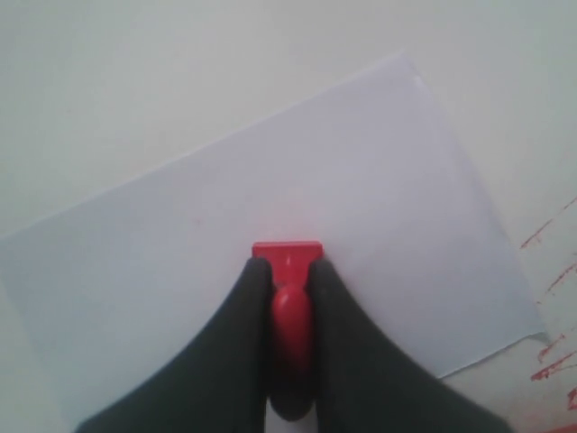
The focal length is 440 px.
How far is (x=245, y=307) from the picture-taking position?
0.099m

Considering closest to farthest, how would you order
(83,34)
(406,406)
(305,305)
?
1. (406,406)
2. (305,305)
3. (83,34)

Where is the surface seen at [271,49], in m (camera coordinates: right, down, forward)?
(-0.005, -0.043, 0.127)

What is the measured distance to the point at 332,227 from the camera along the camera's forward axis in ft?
0.420

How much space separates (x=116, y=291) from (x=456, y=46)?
12.0 cm

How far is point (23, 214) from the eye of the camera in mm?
126

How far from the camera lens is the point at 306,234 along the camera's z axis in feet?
0.420

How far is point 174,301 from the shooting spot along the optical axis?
0.127 m

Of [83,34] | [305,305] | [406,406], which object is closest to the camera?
[406,406]

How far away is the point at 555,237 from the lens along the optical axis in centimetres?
13.0

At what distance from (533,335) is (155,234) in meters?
0.113

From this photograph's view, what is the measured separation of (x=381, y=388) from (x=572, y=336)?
9.4cm

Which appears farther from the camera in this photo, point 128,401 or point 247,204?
point 247,204

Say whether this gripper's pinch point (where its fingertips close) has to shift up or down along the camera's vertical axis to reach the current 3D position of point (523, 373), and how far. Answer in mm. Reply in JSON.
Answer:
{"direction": "down", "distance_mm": 19}

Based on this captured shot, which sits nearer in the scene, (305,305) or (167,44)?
(305,305)

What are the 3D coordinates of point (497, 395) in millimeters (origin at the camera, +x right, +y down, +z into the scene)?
(61, 57, 130)

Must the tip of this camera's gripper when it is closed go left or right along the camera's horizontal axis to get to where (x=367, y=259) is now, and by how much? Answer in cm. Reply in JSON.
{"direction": "right", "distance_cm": 2.4}

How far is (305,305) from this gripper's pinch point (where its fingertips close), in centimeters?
1.8

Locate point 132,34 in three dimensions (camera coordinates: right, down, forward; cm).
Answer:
(-4.4, -4.6, 12.6)

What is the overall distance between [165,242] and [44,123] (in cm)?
4.7

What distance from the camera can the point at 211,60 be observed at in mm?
127

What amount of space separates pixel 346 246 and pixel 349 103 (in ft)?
0.136

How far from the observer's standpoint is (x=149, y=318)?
0.127 m

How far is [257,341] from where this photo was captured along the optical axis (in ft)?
0.316

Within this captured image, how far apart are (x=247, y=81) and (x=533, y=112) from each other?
83 mm

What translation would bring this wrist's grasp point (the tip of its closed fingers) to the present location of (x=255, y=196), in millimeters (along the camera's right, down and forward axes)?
(-9, -33, 7)

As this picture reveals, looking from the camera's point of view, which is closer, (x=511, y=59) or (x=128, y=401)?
(x=128, y=401)
